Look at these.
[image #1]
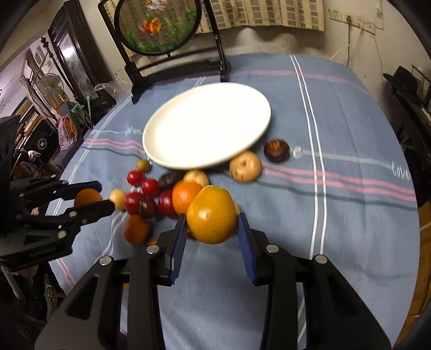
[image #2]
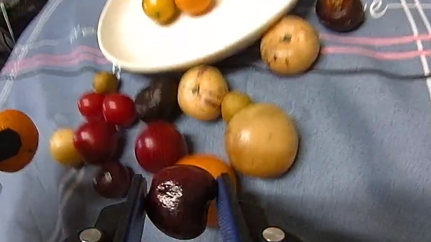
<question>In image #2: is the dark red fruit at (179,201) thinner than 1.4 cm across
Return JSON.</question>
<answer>{"value": false}</answer>
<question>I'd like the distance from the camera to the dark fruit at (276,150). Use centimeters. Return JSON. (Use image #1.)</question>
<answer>{"value_cm": 23.4}</answer>
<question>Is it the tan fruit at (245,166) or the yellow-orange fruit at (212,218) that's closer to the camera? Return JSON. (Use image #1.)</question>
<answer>{"value": "yellow-orange fruit"}</answer>
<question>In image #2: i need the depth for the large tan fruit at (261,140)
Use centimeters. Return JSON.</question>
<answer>{"value_cm": 15.6}</answer>
